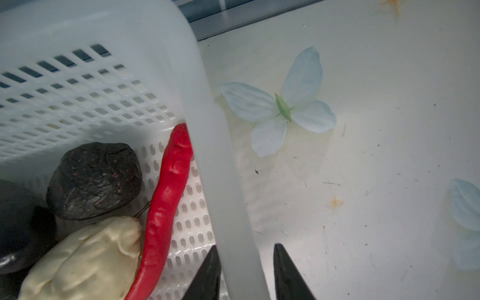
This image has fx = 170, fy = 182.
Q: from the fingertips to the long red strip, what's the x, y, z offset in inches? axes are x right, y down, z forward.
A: (-2.3, -2.1, 2.4)
